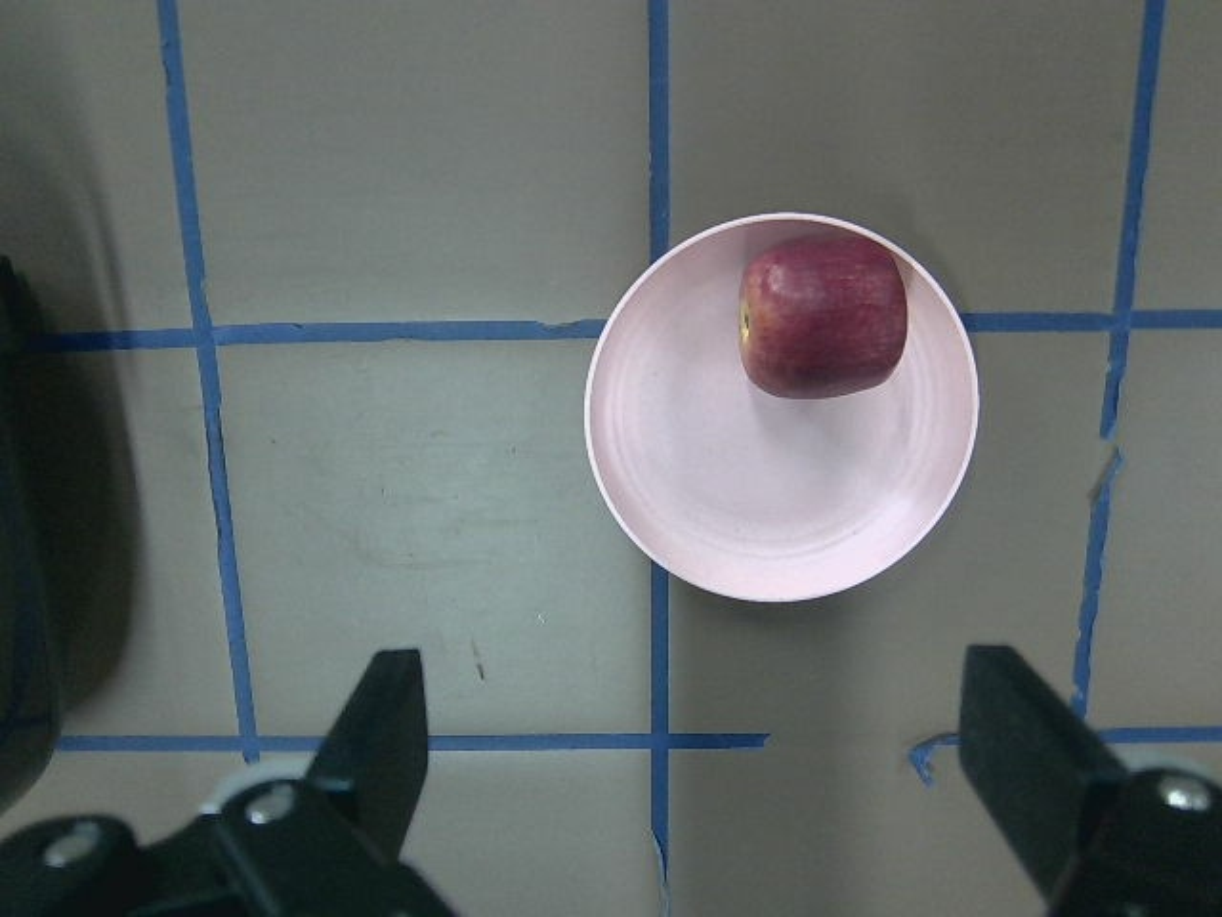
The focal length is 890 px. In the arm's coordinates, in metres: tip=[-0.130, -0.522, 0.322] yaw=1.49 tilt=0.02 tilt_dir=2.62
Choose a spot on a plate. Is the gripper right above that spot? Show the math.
Plate: pixel (764, 480)
Where the gripper would land: (657, 418)
Offset right in the picture ≈ 0.056 m
Offset up in the picture ≈ -0.035 m
Picture right, in the arm's axes = (cos(yaw), sin(yaw)) = (cos(1.49), sin(1.49)) = (0.081, 0.997)
Picture up, in the arm's axes = (-sin(yaw), cos(yaw)) = (-0.997, 0.081)
Move = offset right × picture right + offset up × picture up = 0.056 × (0.081, 0.997) + (-0.035) × (-0.997, 0.081) = (0.039, 0.053) m
New position = tip + move = (-0.130, -0.522) + (0.039, 0.053) = (-0.091, -0.469) m
Length of the move = √(0.039² + 0.053²) = 0.066 m
Lined up (within 0.02 m)? 0.066 ≥ 0.02, so no
